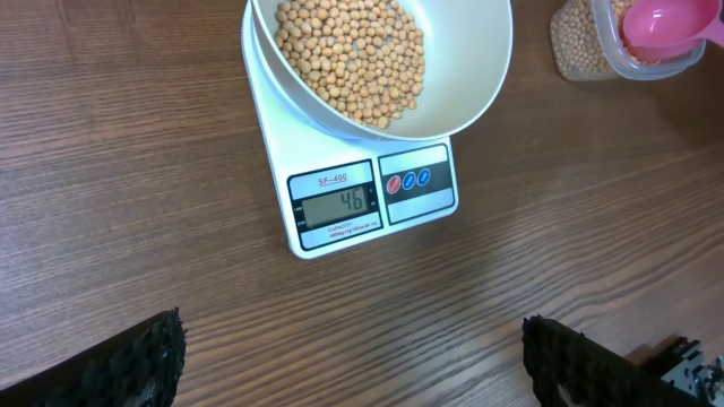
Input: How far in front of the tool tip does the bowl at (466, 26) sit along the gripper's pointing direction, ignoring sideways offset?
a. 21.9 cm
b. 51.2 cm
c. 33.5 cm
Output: a.
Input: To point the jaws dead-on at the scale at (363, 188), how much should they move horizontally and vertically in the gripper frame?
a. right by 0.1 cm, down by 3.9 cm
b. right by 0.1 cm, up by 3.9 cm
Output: a.
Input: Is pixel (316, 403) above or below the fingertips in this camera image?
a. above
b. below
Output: b.
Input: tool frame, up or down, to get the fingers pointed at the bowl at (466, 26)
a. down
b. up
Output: b.
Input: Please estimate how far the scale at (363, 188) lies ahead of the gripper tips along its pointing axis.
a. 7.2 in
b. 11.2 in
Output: a.
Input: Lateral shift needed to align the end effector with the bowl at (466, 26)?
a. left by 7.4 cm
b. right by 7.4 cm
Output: b.
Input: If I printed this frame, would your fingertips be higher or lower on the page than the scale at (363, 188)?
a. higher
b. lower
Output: b.
